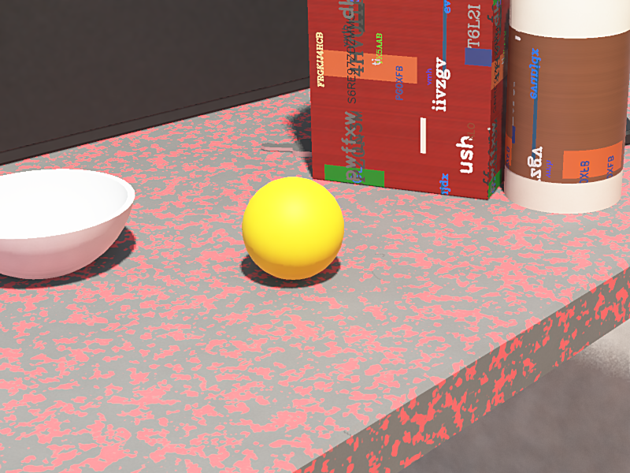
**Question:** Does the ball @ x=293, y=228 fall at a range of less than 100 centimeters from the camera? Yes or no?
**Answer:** yes

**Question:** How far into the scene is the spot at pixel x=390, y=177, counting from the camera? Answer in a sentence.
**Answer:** The distance from the camera to the spot at pixel x=390, y=177 is 63.6 centimeters.

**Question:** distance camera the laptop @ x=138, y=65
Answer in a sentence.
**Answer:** Relative to the camera, the laptop @ x=138, y=65 sits at a depth of 71.7 centimeters.

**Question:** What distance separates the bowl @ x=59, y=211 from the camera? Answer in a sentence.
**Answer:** The distance between the lens and the bowl @ x=59, y=211 is 59.0 centimeters.

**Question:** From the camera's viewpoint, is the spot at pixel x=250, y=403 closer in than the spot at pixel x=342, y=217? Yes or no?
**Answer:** yes

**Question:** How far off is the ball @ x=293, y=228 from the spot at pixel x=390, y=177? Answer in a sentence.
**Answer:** The segment joining the spot at pixel x=390, y=177 and the ball @ x=293, y=228 has a length of 13.1 centimeters.

